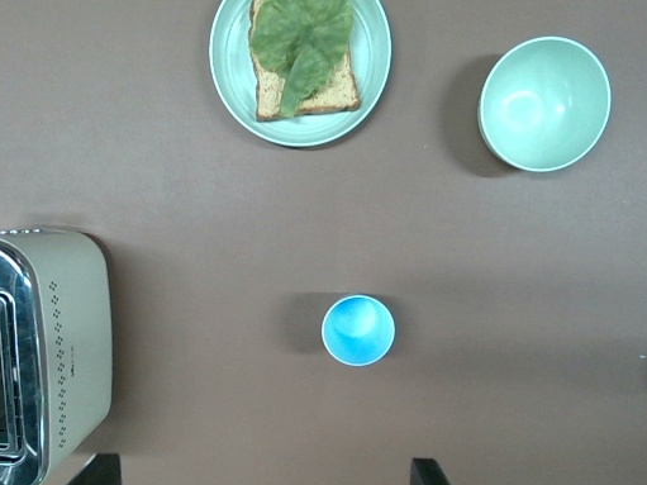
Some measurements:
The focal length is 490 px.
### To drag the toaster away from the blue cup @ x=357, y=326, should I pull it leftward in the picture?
yes

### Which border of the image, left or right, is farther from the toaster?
right

